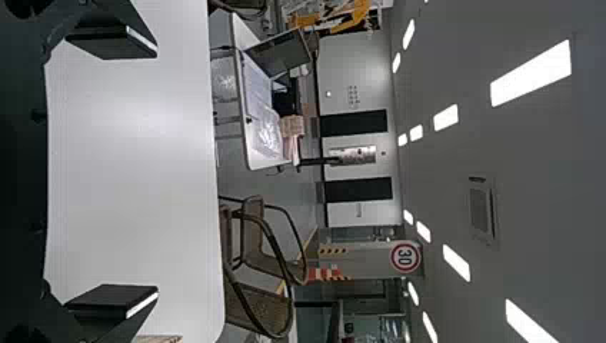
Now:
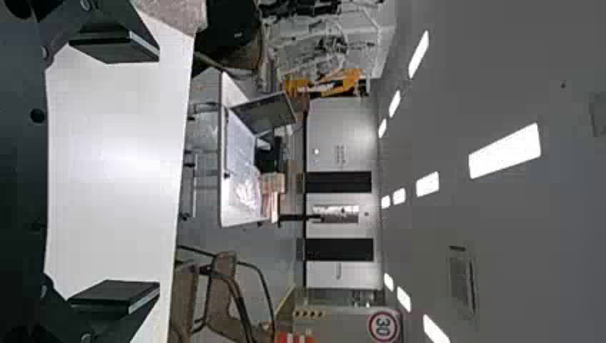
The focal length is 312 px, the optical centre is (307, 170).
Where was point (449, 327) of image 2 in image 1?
[469, 254]
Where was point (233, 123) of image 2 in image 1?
[249, 67]
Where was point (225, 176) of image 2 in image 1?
[247, 121]
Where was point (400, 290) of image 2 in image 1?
[420, 224]
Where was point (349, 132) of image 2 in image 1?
[361, 70]
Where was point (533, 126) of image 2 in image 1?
[564, 43]
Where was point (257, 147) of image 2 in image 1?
[274, 91]
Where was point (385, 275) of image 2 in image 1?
[404, 211]
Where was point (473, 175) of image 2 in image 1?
[495, 102]
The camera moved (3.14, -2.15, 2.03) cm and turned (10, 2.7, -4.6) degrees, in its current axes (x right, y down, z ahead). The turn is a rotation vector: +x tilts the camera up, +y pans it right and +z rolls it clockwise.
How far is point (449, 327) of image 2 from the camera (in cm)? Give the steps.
Same point in image 1: (469, 254)
Lens distortion: small
Without the rotation = (469, 254) rotated by (-10, -2.7, 4.6) degrees = (451, 326)
Shift in x = 451 - 449 = 2 px, too small to triangulate
Depth by eye: about 431.0 cm
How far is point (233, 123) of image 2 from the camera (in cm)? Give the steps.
Same point in image 1: (249, 67)
Lens distortion: small
Without the rotation = (249, 67) rotated by (-10, -2.7, 4.6) degrees = (242, 119)
Shift in x = 242 - 233 = 9 px, too small to triangulate
Depth by eye: about 124.5 cm
